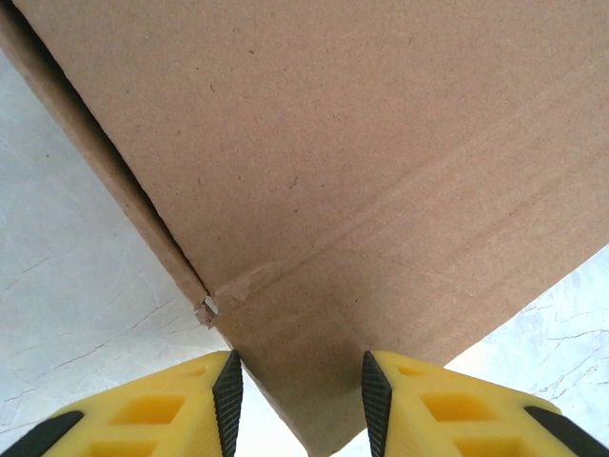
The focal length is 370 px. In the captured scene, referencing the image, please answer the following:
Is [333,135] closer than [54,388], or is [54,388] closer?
[333,135]

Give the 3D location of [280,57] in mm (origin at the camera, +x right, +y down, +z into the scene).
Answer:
(-4, -40, 88)

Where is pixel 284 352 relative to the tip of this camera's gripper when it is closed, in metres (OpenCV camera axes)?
(-0.005, -0.004, 0.003)

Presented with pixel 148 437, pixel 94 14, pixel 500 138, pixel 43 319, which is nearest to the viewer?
pixel 148 437

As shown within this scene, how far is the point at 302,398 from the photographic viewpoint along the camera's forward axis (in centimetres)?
9.9

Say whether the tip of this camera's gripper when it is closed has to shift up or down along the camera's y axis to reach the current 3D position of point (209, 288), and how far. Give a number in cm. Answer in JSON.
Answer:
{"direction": "up", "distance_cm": 2.1}

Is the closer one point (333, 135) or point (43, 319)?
point (333, 135)

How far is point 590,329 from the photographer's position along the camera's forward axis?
0.544 feet

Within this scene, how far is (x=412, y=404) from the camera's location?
6.3 cm

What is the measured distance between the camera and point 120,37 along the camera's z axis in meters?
0.082

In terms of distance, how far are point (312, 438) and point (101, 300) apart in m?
0.083

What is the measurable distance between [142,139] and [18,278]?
3.10 inches

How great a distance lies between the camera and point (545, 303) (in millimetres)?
161

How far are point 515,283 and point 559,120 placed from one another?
4.9 centimetres

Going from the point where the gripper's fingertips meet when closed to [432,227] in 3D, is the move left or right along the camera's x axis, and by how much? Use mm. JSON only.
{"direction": "right", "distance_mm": 36}

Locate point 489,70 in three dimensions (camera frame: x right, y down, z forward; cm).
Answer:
(5.1, -4.3, 10.0)

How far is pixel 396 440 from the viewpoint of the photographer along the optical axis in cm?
6.5

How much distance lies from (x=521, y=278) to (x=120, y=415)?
111 millimetres

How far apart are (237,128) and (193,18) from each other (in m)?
0.026

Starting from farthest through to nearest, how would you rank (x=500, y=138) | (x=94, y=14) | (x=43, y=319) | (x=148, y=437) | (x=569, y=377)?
(x=569, y=377), (x=43, y=319), (x=500, y=138), (x=94, y=14), (x=148, y=437)

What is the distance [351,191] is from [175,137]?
0.146ft

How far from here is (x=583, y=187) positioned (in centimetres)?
11.1

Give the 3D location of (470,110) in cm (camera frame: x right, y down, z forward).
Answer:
(4.6, -3.2, 10.0)

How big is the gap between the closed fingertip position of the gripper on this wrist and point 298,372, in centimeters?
0.5

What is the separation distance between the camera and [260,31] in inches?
3.39

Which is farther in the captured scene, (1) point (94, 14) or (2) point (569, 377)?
(2) point (569, 377)

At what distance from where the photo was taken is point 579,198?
0.366 ft
